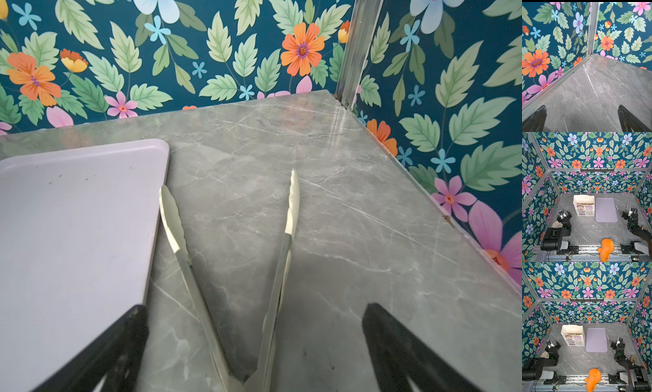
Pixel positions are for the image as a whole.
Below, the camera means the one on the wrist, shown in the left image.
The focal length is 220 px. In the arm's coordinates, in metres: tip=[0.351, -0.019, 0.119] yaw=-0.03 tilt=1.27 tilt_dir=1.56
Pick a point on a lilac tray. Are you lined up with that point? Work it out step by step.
Lilac tray: at (38, 220)
Where the gripper would land if it went straight down: (261, 366)
Error right in the image ≈ -0.265 m
Error up in the image ≈ 0.137 m
Image right, in the arm's axes = (cos(yaw), sin(yaw)) = (cos(-0.03), sin(-0.03)) = (1.000, -0.030)
Image up, in the arm's axes = (-sin(yaw), cos(yaw)) = (0.030, 1.000)
Move = error right × image right + error up × image up = -0.265 × (1.000, -0.030) + 0.137 × (0.030, 1.000) = (-0.261, 0.145) m
Goal = tip + move = (0.351, -0.019) + (-0.261, 0.145) = (0.090, 0.126) m
Distance to move = √((-0.261)² + 0.145²) = 0.299 m
Lined up (within 0.02 m)? 0.299 ≥ 0.02, so no
